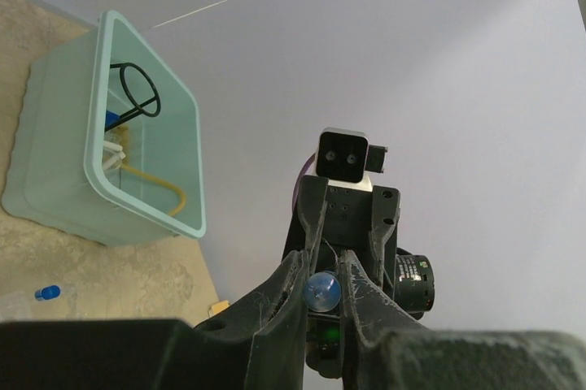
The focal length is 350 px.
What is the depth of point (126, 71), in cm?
52.3
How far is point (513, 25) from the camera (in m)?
0.706
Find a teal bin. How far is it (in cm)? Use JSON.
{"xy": [111, 206], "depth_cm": 39.7}
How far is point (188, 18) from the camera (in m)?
0.753
